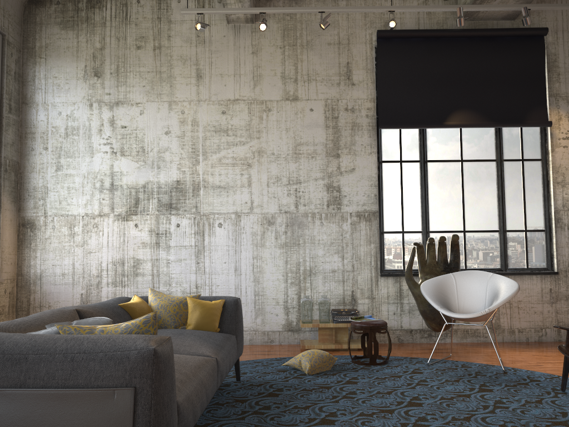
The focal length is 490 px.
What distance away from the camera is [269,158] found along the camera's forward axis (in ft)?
23.4

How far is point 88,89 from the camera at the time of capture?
23.6 ft

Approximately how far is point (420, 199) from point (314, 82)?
7.57ft

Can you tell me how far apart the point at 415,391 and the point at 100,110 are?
5.73 meters

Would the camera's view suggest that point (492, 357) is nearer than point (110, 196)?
Yes

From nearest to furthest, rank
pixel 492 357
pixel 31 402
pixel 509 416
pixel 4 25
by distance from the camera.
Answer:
pixel 31 402 → pixel 509 416 → pixel 492 357 → pixel 4 25

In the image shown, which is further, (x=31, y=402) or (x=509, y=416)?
(x=509, y=416)

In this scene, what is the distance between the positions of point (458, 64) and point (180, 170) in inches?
170

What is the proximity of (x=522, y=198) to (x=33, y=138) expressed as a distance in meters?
7.16

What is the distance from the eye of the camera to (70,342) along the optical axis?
82.2 inches

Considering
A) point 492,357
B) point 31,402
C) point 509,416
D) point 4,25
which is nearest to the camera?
point 31,402

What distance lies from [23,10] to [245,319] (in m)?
5.60

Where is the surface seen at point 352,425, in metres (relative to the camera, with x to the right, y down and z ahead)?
(0.47, 1.37, 3.45)

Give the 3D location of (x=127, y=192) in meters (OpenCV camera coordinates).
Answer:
(-2.26, -0.54, 7.09)

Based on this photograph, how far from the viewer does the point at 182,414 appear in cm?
239

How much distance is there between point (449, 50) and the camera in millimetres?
7178

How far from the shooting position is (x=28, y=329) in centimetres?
273

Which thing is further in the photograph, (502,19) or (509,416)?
(502,19)

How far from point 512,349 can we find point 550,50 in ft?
14.3

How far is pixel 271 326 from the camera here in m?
6.95

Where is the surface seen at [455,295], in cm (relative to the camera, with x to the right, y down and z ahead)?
(203, 78, 582)

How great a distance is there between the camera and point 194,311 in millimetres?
4339

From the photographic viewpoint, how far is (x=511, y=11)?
22.9 feet
